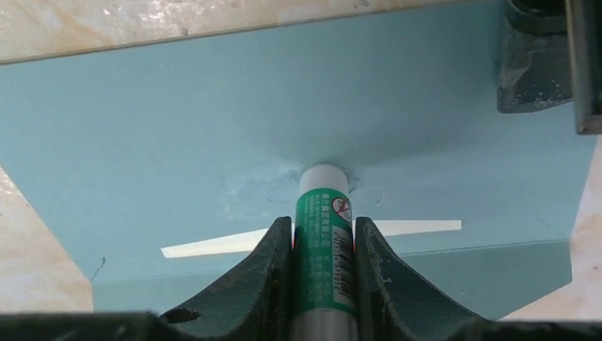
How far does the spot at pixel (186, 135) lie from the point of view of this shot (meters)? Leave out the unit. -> 0.164
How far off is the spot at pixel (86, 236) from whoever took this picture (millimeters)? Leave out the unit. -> 204
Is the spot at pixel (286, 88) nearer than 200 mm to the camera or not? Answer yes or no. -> Yes.
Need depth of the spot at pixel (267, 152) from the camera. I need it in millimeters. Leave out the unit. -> 166
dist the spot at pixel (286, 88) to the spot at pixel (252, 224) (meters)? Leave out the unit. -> 0.067
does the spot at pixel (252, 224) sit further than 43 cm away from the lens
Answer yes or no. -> No.
